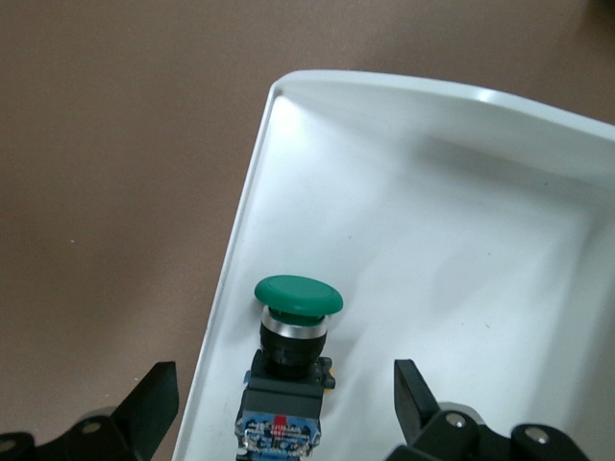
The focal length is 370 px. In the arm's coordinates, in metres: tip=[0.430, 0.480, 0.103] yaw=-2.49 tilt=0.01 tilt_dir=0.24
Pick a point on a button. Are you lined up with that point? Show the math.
Button: at (293, 327)
Spot straight below the gripper: (285, 367)
Error right in the picture ≈ 0.005 m
Error up in the picture ≈ 0.023 m
Picture right, in the arm's axes = (cos(yaw), sin(yaw)) = (cos(-2.49), sin(-2.49)) = (-0.795, -0.606)
Picture up, in the arm's axes = (-sin(yaw), cos(yaw)) = (0.606, -0.795)
Move = error right × picture right + error up × picture up = 0.005 × (-0.795, -0.606) + 0.023 × (0.606, -0.795) = (0.010, -0.021) m
New position = tip + move = (0.430, 0.480) + (0.010, -0.021) = (0.440, 0.459) m
Distance to move = √(0.010² + (-0.021)²) = 0.023 m
Lined up (within 0.02 m)? 0.023 ≥ 0.02, so no
